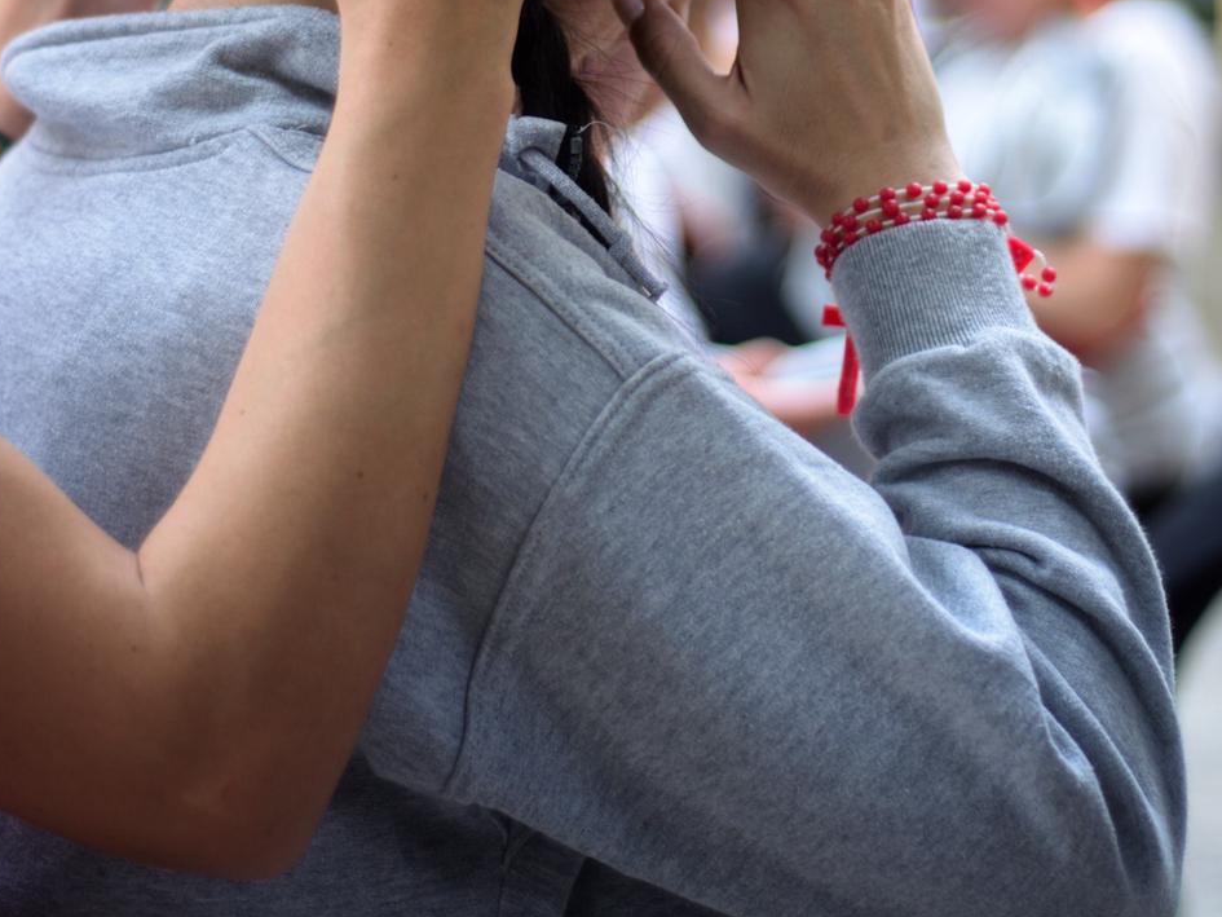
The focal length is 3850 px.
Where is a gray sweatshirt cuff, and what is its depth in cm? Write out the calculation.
Pixel: (927, 289)
Edge pixels: (841, 305), (1014, 273)
Span in the image = √((1014 − 841)² + (305 − 273)²) = 176 px
Real span ≈ 7.1 cm
Distance from the camera = focal length × real span / span in the image = 3850 × 7.1 / 176 = 155.3 cm
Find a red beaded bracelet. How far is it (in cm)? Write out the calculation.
Pixel: (907, 215)
Edge pixels: (828, 277), (1001, 206)
Span in the image = √((1001 − 828)² + (277 − 206)²) = 187 px
Real span ≈ 7.7 cm
Distance from the camera = focal length × real span / span in the image = 3850 × 7.7 / 187 = 158.5 cm
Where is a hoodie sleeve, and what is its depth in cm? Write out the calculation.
Pixel: (855, 646)
Edge pixels: (519, 558), (1177, 739)
Span in the image = √((1177 − 519)² + (739 − 558)²) = 682 px
Real span ≈ 25.1 cm
Distance from the camera = focal length × real span / span in the image = 3850 × 25.1 / 682 = 141.7 cm
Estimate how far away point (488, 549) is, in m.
1.406
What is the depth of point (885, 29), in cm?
162.0
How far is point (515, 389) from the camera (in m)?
1.416
